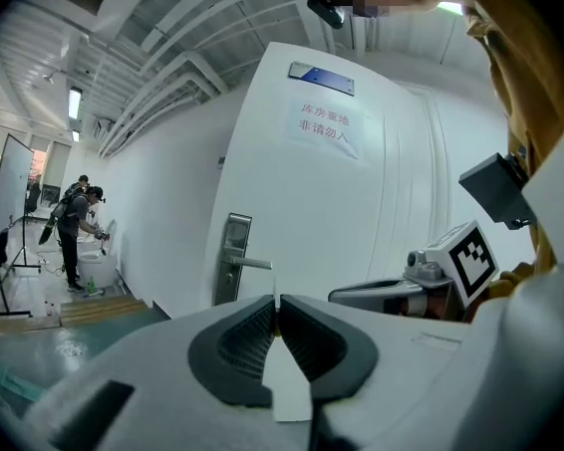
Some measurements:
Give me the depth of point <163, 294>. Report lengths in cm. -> 121 cm
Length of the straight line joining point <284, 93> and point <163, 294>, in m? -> 1.89 m
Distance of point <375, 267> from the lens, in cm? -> 51 cm
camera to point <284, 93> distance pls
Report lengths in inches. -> 18 in
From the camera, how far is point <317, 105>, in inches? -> 19 in
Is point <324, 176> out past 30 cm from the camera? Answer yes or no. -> yes
